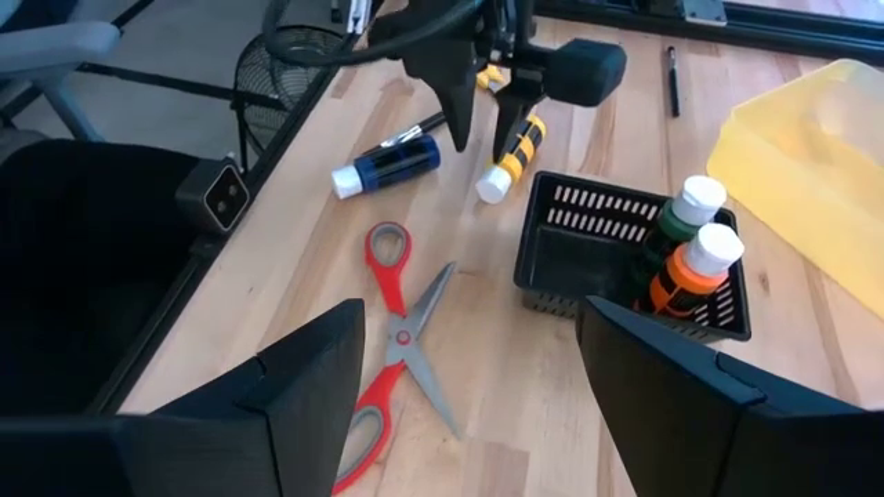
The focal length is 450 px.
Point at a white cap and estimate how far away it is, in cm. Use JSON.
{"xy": [713, 250], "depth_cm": 26.3}
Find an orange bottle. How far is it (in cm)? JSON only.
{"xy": [692, 275], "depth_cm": 27.9}
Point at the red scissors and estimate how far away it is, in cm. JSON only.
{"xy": [406, 325], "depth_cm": 33.6}
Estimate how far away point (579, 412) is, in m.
0.306
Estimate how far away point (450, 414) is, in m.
0.302
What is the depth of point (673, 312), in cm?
30.8
